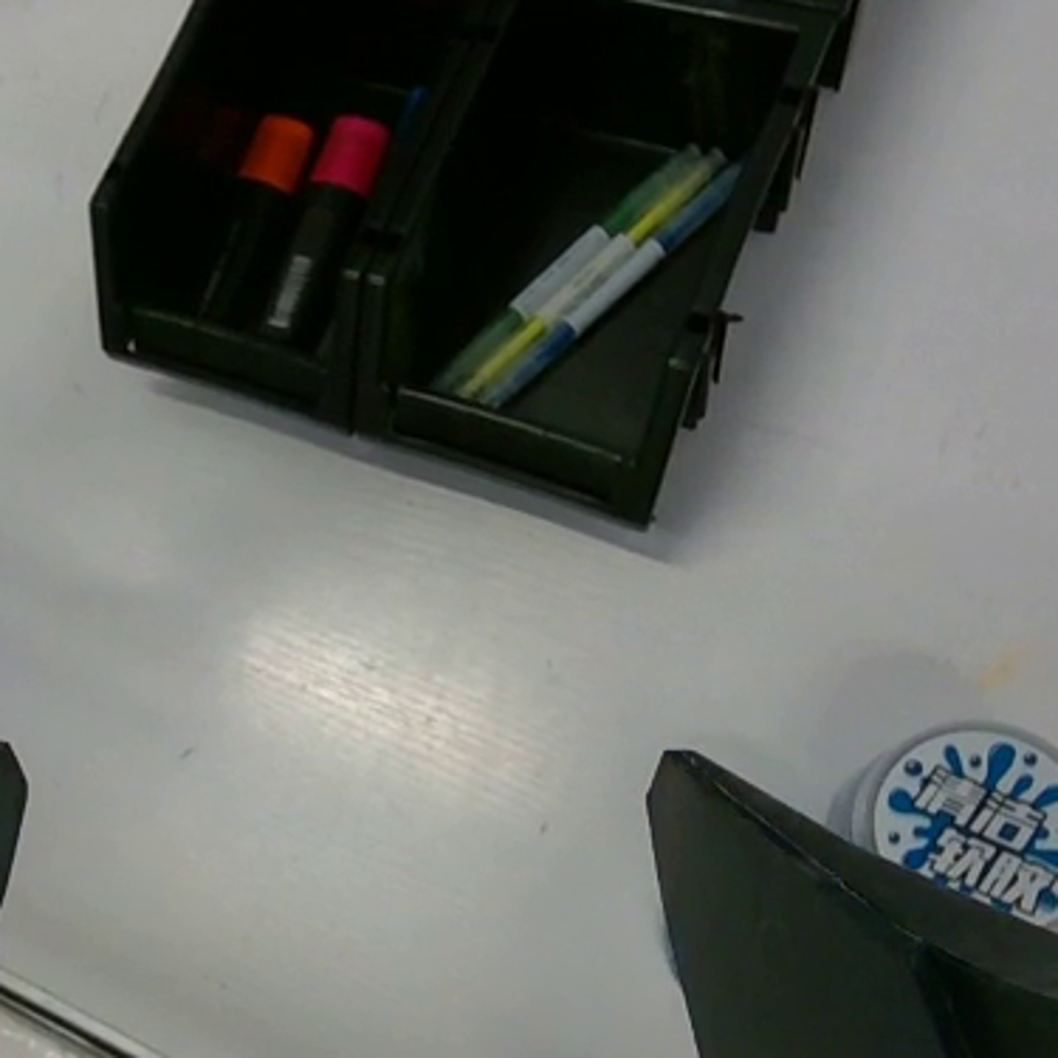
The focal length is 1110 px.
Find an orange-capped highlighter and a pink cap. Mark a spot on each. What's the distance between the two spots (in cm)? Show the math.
Orange-capped highlighter: at (269, 179), depth ≈ 48.3 cm
Pink cap: at (356, 148), depth ≈ 47.6 cm
Gap in the image plane ≈ 4.0 cm
Depth gap = 48.3 − 47.6 = 0.7 cm
Distance = √(gap in the image plane² + depth gap²) = √(4.0² + 0.7²) = 4.1 cm
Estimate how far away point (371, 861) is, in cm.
42.2
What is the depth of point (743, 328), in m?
0.435
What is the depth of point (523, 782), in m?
0.415
